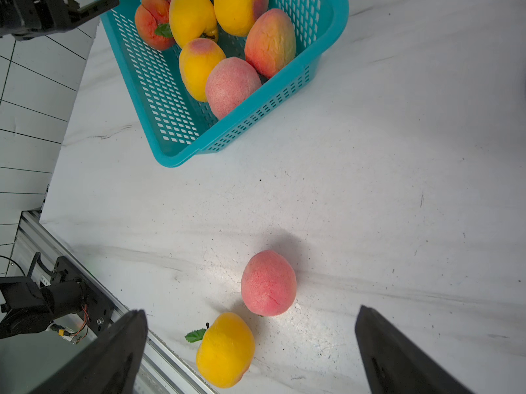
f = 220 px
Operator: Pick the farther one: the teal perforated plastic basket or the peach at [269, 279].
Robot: the teal perforated plastic basket
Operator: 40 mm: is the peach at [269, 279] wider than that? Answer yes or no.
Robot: yes
